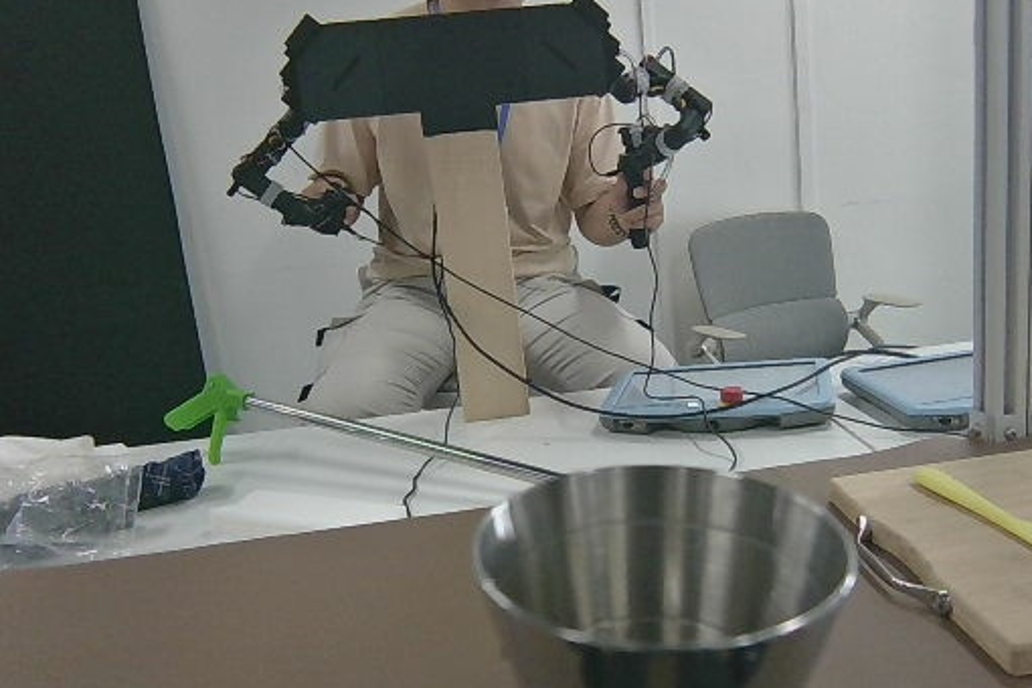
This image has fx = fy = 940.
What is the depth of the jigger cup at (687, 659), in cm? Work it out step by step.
Real span ≈ 6.7 cm
Opposite edges: (508, 659), (816, 659)
Span in pixels = 816 − 508 = 308 px
Distance from the camera = focal length × real span ÷ span in pixels = 940 × 6.7 ÷ 308 = 20.4 cm
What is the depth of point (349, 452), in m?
1.241
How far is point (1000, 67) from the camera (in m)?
0.672
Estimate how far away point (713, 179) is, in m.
2.641
